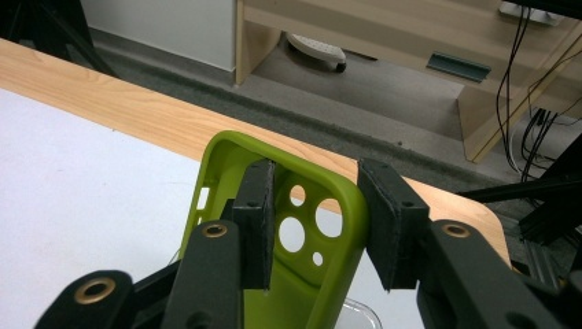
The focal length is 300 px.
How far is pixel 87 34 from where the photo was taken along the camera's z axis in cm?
127.4

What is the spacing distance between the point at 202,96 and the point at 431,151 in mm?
1116

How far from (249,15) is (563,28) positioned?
110.2cm

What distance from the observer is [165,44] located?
1460 mm

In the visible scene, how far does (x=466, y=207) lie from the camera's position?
12.44 inches

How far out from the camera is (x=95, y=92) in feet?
1.176

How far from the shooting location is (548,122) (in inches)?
48.95

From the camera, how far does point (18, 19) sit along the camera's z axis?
3.806 ft

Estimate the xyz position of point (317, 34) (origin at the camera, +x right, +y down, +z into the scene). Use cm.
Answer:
(11.3, -52.9, 121.6)

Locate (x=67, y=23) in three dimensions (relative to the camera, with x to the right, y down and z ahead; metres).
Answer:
(-0.927, -0.585, 1.232)

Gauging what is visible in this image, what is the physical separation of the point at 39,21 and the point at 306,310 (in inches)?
63.62

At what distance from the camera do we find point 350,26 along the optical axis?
1151 mm

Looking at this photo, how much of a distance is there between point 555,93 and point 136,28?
5.881ft

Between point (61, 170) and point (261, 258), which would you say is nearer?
point (261, 258)

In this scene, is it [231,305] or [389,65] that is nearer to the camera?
[231,305]

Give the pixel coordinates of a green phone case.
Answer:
(275,273)

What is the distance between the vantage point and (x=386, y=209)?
0.255ft

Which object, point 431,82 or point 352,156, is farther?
point 431,82
